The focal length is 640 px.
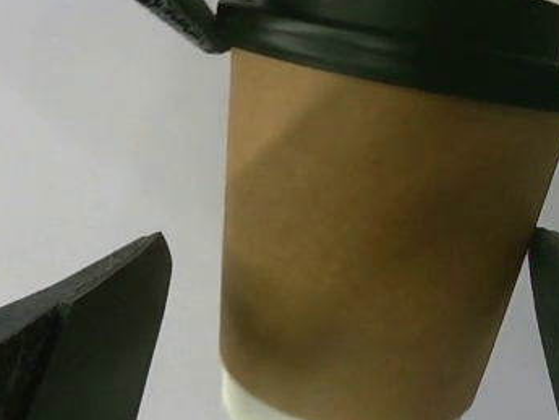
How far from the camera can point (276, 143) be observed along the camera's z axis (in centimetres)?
12.3

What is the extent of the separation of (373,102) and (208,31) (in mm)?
47

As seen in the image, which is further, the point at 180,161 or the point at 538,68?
the point at 180,161

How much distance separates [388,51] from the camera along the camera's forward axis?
10.5 cm

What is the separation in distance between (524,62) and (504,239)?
1.46 inches

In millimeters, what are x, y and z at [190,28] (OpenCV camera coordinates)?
(-19, -39, 137)

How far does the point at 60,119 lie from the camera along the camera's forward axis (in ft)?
2.272

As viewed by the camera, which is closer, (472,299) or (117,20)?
(472,299)

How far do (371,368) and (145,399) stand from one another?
58.8 centimetres

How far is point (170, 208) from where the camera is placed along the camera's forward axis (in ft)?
2.267

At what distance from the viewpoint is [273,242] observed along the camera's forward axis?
13.0cm

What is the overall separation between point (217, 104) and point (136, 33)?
118 mm

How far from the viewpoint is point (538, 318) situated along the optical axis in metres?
0.139

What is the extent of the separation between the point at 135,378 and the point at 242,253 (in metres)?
0.032

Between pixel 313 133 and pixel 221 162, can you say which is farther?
pixel 221 162

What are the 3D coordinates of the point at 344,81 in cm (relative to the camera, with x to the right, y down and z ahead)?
(1.1, -2.3, 11.1)

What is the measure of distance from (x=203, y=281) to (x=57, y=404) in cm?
58.9

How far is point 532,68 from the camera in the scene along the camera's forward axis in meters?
0.107

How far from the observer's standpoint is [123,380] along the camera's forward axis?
12.8cm

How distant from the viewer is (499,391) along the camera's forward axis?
683 mm

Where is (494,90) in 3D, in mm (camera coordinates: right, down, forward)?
(37, -21, 106)
